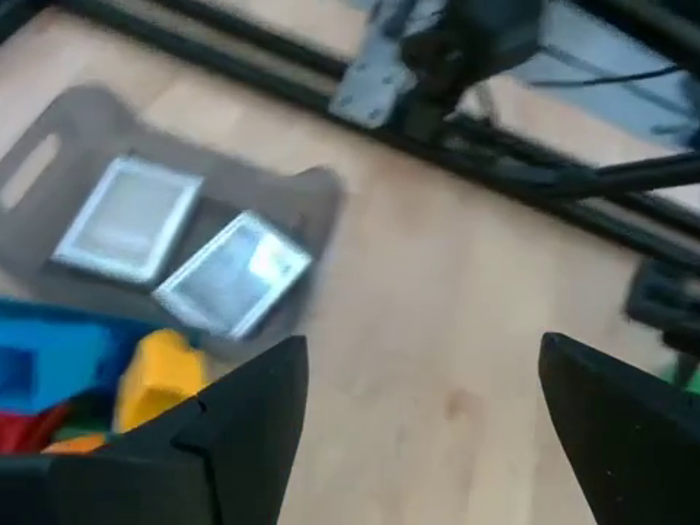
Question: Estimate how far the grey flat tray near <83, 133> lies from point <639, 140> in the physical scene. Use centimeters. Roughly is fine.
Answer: 58 cm

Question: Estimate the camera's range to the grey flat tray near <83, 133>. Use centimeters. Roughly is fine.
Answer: 34 cm

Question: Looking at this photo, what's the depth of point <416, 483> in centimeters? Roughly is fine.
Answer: 33 cm

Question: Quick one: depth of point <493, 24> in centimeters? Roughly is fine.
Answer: 34 cm

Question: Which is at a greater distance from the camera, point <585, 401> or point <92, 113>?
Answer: Point <92, 113>

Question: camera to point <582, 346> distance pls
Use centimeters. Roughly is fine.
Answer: 9 cm

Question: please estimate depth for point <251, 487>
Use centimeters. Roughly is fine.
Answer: 7 cm

